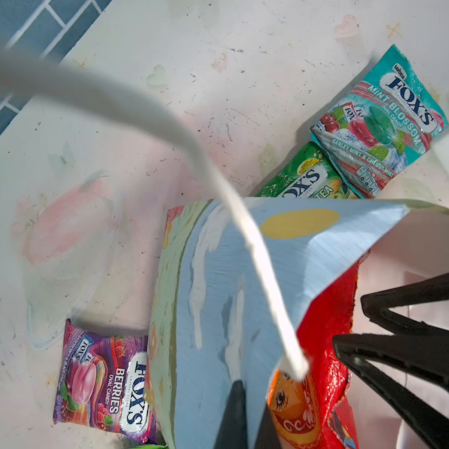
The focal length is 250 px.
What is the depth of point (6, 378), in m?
0.39
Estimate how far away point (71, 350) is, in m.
0.35
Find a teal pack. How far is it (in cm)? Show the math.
Pixel: (379, 127)
Endpoints: (334, 164), (423, 85)
Apparent span = sqrt((423 - 334)^2 + (164 - 85)^2) = 119 px
Real span: about 15.9 cm
Depth = focal length * real span / apparent span = 250 * 15.9 / 119 = 33.4 cm
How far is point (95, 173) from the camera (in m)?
0.40
